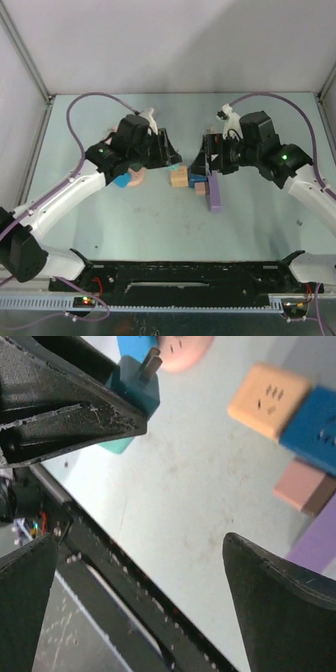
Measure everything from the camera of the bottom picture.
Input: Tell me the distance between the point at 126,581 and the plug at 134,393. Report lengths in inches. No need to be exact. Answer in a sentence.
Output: A straight line from the point at 126,581 to the plug at 134,393 would be 14 inches long.
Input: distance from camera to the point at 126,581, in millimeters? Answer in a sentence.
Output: The z-distance from the camera to the point at 126,581 is 463 millimeters.
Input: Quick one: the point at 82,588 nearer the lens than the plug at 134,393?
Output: No.
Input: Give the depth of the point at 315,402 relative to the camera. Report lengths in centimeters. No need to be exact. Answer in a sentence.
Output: Seen from the camera, the point at 315,402 lies at a depth of 27 centimeters.
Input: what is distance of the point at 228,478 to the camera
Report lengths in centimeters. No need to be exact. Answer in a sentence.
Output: From the lens, the point at 228,478 is about 38 centimeters away.
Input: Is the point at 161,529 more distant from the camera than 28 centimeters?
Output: Yes.
